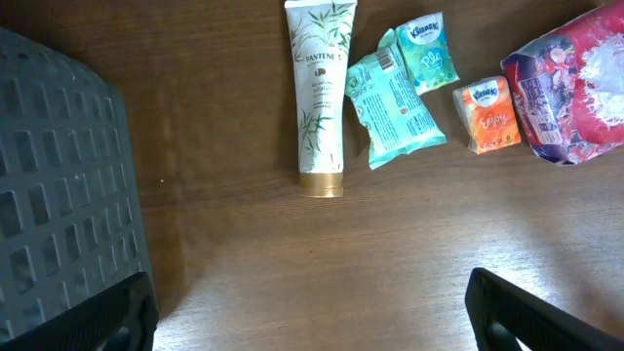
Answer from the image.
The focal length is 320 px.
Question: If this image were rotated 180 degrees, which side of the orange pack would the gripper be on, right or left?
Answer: right

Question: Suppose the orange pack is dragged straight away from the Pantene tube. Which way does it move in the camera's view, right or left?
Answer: right

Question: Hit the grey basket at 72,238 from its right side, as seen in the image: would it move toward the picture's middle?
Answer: no

